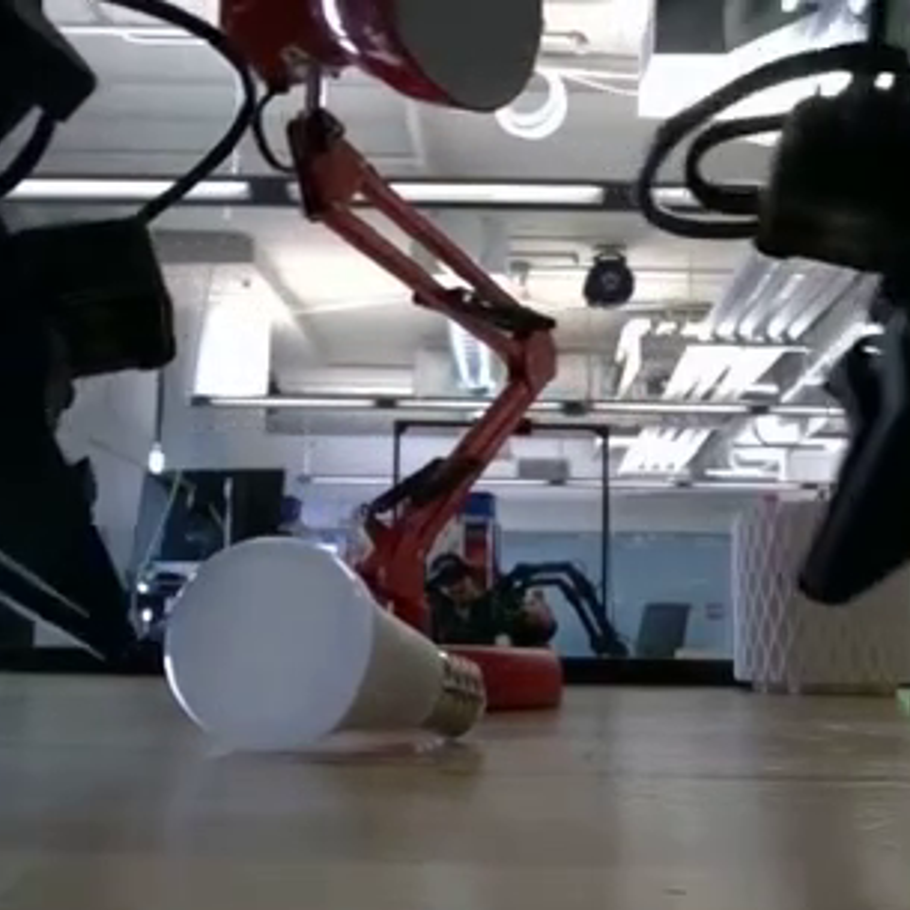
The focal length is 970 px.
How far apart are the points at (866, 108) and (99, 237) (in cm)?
23.8
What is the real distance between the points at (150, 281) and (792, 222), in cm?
20.5
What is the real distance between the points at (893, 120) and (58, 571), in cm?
25.4
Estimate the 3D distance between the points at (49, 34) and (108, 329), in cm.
9.2
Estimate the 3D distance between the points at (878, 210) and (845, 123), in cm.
3.1
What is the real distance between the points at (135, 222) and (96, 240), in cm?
1.5
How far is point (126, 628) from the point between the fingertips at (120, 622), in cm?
1.8
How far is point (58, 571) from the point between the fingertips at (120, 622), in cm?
3.0
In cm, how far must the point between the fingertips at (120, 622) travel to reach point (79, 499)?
4.1
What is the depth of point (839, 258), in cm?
31.1
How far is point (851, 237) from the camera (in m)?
0.293
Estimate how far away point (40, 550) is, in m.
0.271
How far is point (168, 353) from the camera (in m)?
0.357
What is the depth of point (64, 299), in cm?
31.4
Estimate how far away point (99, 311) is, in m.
0.326
